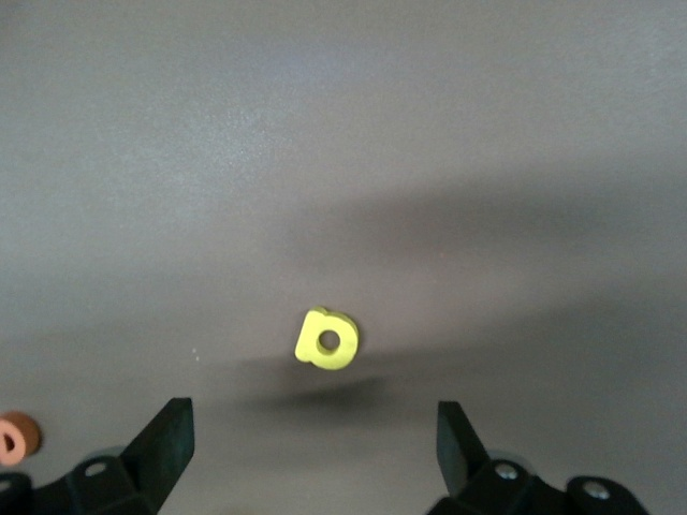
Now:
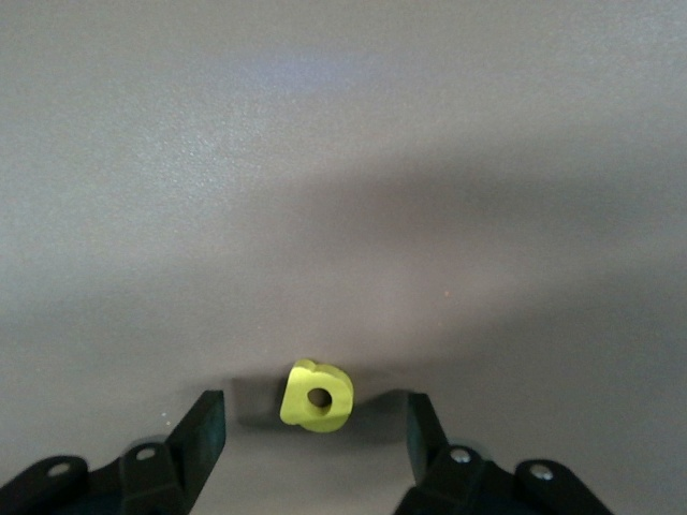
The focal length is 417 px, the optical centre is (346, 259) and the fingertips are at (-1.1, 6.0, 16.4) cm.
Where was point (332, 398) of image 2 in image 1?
[340, 339]
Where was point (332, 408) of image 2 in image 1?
[340, 348]
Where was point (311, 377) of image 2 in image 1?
[323, 320]
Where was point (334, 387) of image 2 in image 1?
[342, 330]
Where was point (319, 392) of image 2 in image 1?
[329, 333]
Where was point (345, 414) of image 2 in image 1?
[350, 354]
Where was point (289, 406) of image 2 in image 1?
[303, 345]
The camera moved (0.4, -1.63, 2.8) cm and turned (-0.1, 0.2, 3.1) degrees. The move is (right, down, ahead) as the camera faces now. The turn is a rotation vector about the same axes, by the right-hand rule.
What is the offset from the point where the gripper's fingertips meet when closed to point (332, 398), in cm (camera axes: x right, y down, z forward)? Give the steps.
Same point in image 1: (340, 339)
Lens distortion: small
Corrected for the turn = (340, 339) rotated by (0.1, -0.2, -3.1) degrees = (343, 338)
Disparity in y = 338 − 398 = -60 px
Pixels from centre = 338 − 259 = 79 px
Depth = (focal length × move down − pixels from centre × move ahead) / disparity = (417 × (-1.63) − 79 × 2.8) / (-60) = (-679.71 − 221.2) / (-60) = -900.91 / (-60) = 15.0 cm
Right of the camera = (x − centre x) × depth / focal length = (332 − 346) × 15.0 / 417 = -0.5 cm
Down from the camera = (y − centre y) × depth / focal length = (398 − 259) × 15.0 / 417 = 5.0 cm
Offset = (right, down, depth) − fingertips = (-0.5, 5.0, 15.0) − (-1.1, 6.0, 16.4) = (0.6, -1.0, -1.4) cm
Between the fingers? maybe
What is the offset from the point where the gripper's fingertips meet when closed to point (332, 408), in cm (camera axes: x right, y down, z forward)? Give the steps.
Same point in image 1: (340, 348)
Lens distortion: small
Corrected for the turn = (340, 348) rotated by (0.1, -0.2, -3.1) degrees = (343, 347)
Disparity in y = 347 − 408 = -61 px
Pixels from centre = 347 − 259 = 88 px
Depth = (focal length × move down − pixels from centre × move ahead) / disparity = (417 × (-1.63) − 88 × 2.8) / (-61) = (-679.71 − 246.4) / (-61) = -926.11 / (-61) = 15.2 cm
Right of the camera = (x − centre x) × depth / focal length = (332 − 346) × 15.2 / 417 = -0.5 cm
Down from the camera = (y − centre y) × depth / focal length = (408 − 259) × 15.2 / 417 = 5.4 cm
Offset = (right, down, depth) − fingertips = (-0.5, 5.4, 15.2) − (-1.1, 6.0, 16.4) = (0.6, -0.6, -1.2) cm
Between the fingers? yes
